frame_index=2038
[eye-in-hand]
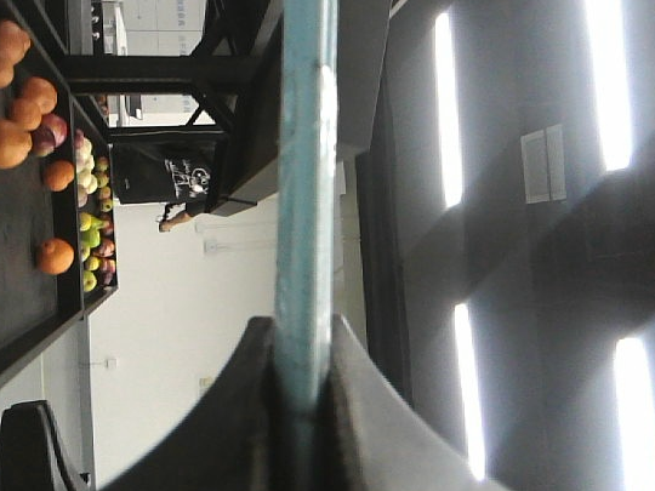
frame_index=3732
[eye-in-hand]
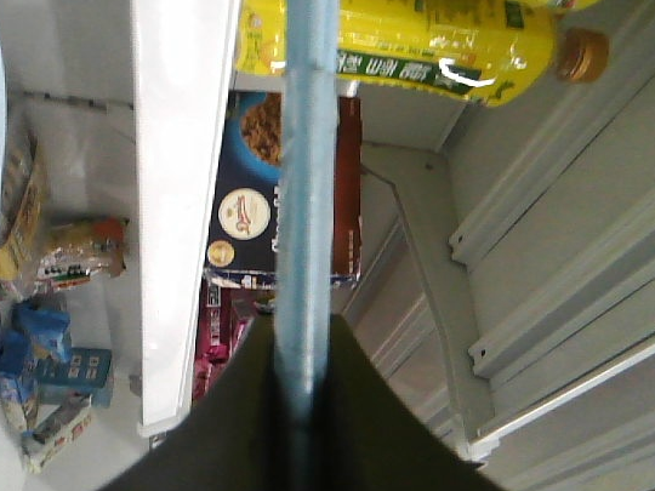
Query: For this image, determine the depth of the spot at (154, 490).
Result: approximately 61 millimeters
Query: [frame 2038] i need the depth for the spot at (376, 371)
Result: approximately 95 millimeters
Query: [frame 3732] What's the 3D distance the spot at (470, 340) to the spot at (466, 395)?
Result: approximately 53 millimeters
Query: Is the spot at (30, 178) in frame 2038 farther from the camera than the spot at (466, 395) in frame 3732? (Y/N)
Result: Y
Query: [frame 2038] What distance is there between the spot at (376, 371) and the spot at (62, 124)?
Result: approximately 1656 millimeters
